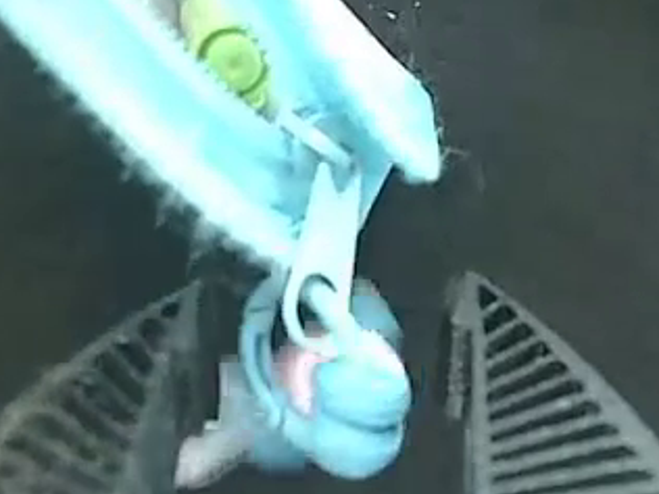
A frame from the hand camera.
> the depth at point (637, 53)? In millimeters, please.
338 mm.
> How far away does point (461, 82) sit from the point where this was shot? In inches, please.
12.2 in.
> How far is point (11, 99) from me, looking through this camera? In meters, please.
0.256 m.
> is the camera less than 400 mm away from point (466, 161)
Yes.
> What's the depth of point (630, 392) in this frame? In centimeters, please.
29.4 cm.
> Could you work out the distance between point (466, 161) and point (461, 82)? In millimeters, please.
29 mm.
